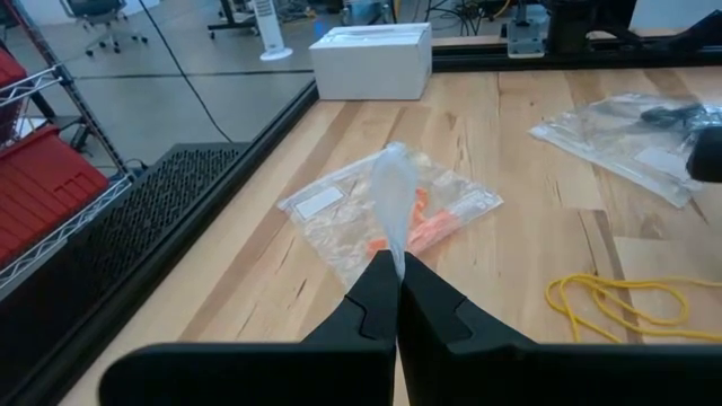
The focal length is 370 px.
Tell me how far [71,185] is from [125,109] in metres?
2.148

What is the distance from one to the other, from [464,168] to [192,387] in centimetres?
37.1

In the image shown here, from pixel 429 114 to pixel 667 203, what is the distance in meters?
0.274

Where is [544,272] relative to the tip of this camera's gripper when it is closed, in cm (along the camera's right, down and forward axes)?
(12.4, 3.0, 16.1)

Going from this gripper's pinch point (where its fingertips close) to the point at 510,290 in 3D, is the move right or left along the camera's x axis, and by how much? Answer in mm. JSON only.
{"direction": "right", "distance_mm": 96}

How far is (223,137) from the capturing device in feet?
7.152

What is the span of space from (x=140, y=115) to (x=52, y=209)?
1973mm

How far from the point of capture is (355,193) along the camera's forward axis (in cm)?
37.2

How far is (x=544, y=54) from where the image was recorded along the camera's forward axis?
0.534m

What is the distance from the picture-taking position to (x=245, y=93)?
2675 millimetres

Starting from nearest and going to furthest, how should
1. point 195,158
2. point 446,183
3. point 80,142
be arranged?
point 446,183 < point 195,158 < point 80,142

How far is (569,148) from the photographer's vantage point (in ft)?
1.242

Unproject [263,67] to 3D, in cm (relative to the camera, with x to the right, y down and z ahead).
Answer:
(-84.9, -117.6, 307.2)

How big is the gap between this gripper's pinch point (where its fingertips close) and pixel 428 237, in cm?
20.6

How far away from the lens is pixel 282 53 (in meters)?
3.166

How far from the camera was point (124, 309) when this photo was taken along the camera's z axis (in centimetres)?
28.5

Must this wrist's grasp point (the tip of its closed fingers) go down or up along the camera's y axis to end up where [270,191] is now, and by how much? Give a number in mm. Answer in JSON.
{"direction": "up", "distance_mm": 36}

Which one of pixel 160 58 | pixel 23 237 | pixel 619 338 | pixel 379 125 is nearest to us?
pixel 619 338

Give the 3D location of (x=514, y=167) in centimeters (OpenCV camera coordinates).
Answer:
(15.3, -4.0, 37.0)

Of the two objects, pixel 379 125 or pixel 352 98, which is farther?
pixel 352 98

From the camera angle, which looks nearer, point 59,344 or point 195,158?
point 59,344

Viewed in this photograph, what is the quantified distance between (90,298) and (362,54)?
0.510m

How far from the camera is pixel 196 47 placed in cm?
387.5

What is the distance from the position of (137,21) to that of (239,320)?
5.418 metres

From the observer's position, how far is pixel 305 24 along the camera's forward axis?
3846 millimetres

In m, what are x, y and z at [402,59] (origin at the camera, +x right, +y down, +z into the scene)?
(0.051, -0.197, 0.487)

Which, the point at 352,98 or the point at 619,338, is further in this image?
the point at 352,98
